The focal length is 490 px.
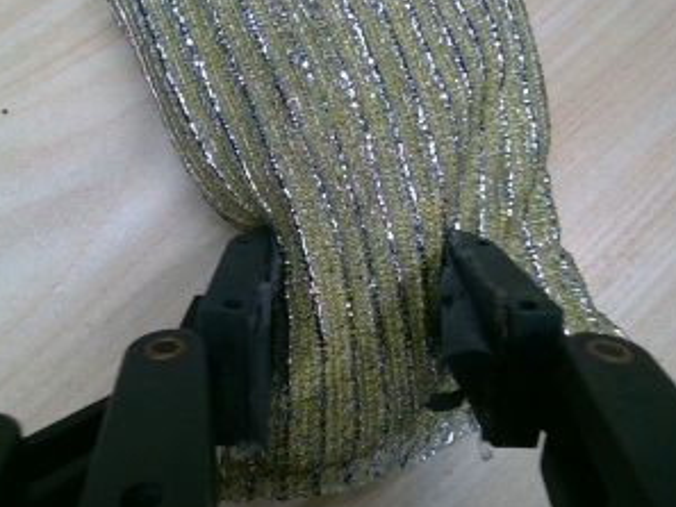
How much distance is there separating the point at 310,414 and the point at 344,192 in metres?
0.040

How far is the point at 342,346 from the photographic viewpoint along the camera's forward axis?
3.50 inches

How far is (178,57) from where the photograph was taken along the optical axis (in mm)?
87

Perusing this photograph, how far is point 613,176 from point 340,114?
0.080 m

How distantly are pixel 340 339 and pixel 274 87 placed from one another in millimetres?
47

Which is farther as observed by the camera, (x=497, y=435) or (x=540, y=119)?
(x=540, y=119)

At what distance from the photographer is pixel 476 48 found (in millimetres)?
101

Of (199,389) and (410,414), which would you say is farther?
(410,414)

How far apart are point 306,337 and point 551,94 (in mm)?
93

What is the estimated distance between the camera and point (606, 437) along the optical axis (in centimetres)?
5.7

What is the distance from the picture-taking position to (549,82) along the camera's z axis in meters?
0.130

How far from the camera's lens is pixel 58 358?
102mm

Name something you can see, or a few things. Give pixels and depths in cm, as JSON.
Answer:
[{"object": "shiny cloth", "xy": [347, 144], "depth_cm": 9.0}]

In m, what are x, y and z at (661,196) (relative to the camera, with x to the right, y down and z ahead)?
(0.083, -0.015, 0.129)

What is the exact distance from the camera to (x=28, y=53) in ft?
0.363

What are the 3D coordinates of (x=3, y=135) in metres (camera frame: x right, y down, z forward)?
(-0.076, -0.027, 0.107)

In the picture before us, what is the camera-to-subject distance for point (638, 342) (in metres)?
0.123

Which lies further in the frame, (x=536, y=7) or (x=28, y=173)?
(x=536, y=7)
